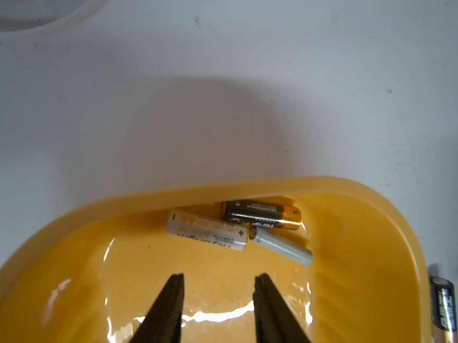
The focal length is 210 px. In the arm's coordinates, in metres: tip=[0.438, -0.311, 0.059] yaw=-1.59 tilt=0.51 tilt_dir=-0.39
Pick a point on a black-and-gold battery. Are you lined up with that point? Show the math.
Black-and-gold battery: at (264, 214)
Going straight down, the gripper lands at: (208, 247)
Gap right in the picture ≈ 0.034 m
Gap up in the picture ≈ 0.021 m
Picture right, in the arm's axes = (cos(yaw), sin(yaw)) = (cos(-1.59), sin(-1.59)) = (-0.019, -1.000)
Picture up, in the arm's axes = (-sin(yaw), cos(yaw)) = (1.000, -0.019)
Move = gap right × picture right + gap up × picture up = 0.034 × (-0.019, -1.000) + 0.021 × (1.000, -0.019) = (0.020, -0.034) m
Target = tip + move = (0.438, -0.311) + (0.020, -0.034) = (0.458, -0.345) m
Length of the move = √(0.020² + (-0.034)²) = 0.039 m
Lined up (within 0.02 m)? 0.039 ≥ 0.02, so no
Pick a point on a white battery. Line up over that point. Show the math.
White battery: at (186, 225)
Going straight down, the gripper lands at: (208, 247)
Gap right in the picture ≈ -0.013 m
Gap up in the picture ≈ 0.018 m
Picture right, in the arm's axes = (cos(yaw), sin(yaw)) = (cos(-1.59), sin(-1.59)) = (-0.019, -1.000)
Picture up, in the arm's axes = (-sin(yaw), cos(yaw)) = (1.000, -0.019)
Move = gap right × picture right + gap up × picture up = -0.013 × (-0.019, -1.000) + 0.018 × (1.000, -0.019) = (0.018, 0.013) m
Target = tip + move = (0.438, -0.311) + (0.018, 0.013) = (0.456, -0.298) m
Length of the move = √(0.018² + 0.013²) = 0.022 m
Lined up already (within 0.02 m)? 0.022 ≥ 0.02, so no
